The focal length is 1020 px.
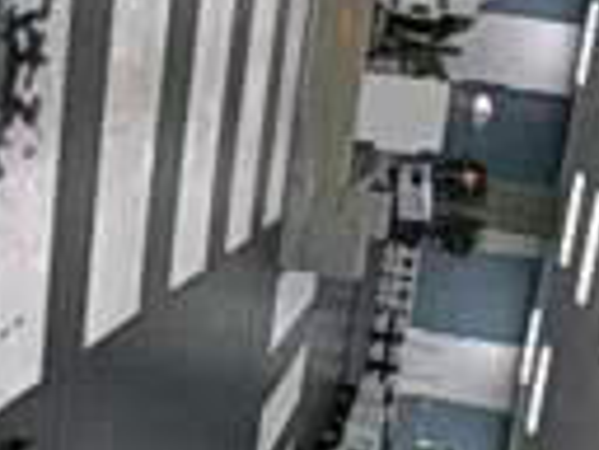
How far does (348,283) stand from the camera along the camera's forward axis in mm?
11462

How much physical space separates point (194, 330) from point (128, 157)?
1.46 metres

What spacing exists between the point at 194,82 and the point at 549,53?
451.76 inches

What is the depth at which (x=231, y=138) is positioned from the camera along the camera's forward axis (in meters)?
4.90

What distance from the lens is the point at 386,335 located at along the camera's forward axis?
1517.0 cm

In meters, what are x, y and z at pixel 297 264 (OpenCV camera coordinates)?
(-0.007, 0.278, 6.858)

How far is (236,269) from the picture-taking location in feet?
17.96

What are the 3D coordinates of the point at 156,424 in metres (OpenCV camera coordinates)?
(-0.611, 0.864, 4.370)

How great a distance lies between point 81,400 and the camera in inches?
132.89

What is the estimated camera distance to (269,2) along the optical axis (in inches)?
205.11

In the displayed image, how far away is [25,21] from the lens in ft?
8.42

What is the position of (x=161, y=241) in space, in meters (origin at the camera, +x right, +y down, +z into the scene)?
(-0.530, 0.071, 3.994)

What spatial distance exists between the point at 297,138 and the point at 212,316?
1.97 meters

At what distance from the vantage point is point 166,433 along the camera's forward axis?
4520 mm

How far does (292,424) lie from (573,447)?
2741mm

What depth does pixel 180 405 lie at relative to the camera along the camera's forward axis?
4697mm

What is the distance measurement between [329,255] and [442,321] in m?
8.72
